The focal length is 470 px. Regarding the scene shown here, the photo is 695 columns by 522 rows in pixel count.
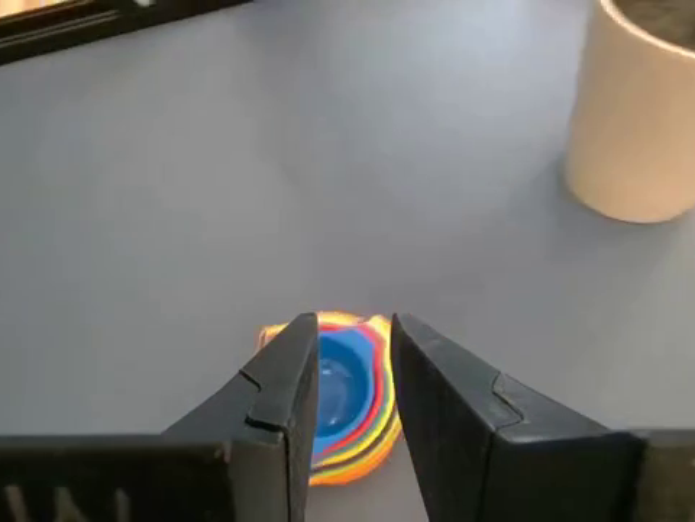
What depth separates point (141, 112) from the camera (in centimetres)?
47.5

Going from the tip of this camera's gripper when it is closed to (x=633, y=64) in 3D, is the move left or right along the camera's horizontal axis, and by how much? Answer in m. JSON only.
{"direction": "right", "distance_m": 0.151}

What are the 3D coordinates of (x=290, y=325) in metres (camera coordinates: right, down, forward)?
(-0.012, 0.013, 0.096)

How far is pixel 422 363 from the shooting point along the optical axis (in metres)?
0.083

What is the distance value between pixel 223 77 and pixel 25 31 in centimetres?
30.0

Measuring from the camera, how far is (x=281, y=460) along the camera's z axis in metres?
0.060

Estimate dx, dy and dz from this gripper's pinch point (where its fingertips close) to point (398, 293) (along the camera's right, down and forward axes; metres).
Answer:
(0.031, 0.003, 0.221)

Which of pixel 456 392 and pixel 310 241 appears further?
pixel 310 241

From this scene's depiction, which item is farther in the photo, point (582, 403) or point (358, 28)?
point (358, 28)

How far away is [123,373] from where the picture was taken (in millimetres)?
318

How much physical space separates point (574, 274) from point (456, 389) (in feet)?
0.945

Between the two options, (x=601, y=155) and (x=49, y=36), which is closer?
(x=601, y=155)

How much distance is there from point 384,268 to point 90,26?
1.628 ft

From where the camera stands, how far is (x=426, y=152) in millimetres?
399

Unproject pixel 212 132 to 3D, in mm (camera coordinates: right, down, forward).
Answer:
(-129, -122, 444)

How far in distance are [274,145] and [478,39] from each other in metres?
0.231

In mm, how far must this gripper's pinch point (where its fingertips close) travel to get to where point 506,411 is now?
47

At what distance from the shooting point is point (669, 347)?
0.961ft

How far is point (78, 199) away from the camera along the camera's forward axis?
417mm

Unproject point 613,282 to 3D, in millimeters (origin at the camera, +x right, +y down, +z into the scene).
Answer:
(174, 14, 320)

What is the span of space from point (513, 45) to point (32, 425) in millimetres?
513

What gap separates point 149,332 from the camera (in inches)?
13.15

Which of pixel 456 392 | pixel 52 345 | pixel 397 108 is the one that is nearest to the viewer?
pixel 456 392

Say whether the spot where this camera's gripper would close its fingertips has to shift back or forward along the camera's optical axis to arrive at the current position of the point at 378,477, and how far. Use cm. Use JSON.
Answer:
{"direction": "forward", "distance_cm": 15.9}

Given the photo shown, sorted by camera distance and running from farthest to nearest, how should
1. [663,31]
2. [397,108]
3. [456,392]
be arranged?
[397,108]
[663,31]
[456,392]

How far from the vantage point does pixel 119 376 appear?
0.318 meters

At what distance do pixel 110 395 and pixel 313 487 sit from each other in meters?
0.152
